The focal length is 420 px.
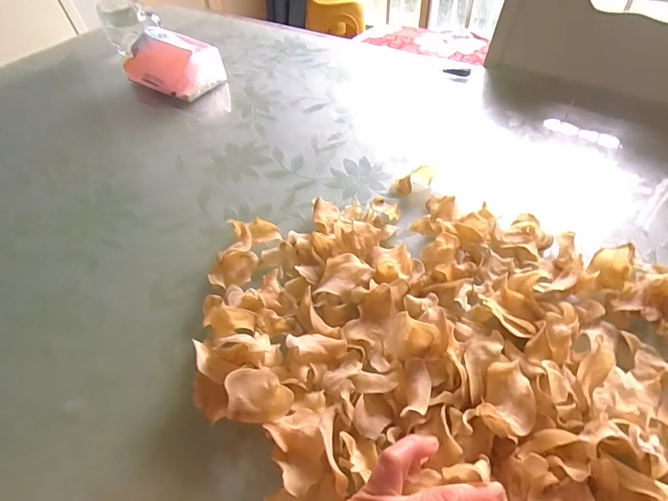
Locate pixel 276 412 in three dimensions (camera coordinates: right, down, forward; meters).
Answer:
(-0.042, 0.118, 0.305)

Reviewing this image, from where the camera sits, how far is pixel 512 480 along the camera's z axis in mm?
272

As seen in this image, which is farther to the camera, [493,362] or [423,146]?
[423,146]

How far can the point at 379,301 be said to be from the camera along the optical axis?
36.5 centimetres

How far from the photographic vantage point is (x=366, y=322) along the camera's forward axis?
0.361m

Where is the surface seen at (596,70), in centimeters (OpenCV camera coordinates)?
(40.9, -28.1, 65.1)

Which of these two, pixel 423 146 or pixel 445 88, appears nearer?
pixel 423 146

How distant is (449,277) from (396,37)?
1.484 meters

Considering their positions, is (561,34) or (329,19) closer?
(561,34)

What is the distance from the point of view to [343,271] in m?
0.384

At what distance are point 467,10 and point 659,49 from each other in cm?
177.5

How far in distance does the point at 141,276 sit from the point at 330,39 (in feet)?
1.955

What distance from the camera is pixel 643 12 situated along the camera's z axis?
59.3cm

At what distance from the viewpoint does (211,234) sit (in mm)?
460

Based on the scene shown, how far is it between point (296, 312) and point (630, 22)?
2.114 feet

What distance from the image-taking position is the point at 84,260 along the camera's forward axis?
44.7cm

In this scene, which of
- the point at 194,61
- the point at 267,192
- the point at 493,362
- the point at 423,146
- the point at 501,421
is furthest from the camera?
the point at 194,61

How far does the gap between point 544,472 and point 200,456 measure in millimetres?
238

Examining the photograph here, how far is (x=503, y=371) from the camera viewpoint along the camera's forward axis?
0.315 meters

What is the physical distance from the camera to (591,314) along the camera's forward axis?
1.197ft

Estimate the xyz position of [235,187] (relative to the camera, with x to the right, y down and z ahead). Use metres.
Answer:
(-0.122, -0.077, 0.515)

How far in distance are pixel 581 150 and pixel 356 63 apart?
380 mm

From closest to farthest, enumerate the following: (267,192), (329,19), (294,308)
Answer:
(294,308) → (267,192) → (329,19)
